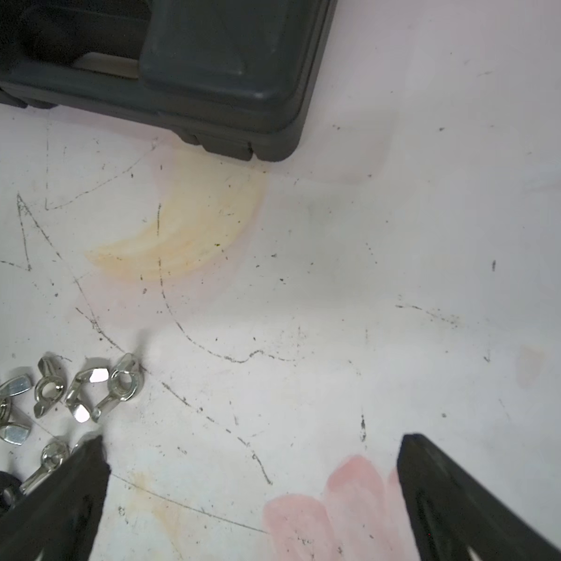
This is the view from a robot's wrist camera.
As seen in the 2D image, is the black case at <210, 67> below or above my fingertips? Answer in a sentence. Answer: In the 2D image, the black case at <210, 67> is above the fingertips.
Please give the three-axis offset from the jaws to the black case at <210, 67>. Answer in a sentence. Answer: Measured from the fingertips in the gripper frame, the black case at <210, 67> lies 1.7 cm left, 10.1 cm up and 8.5 cm forward.
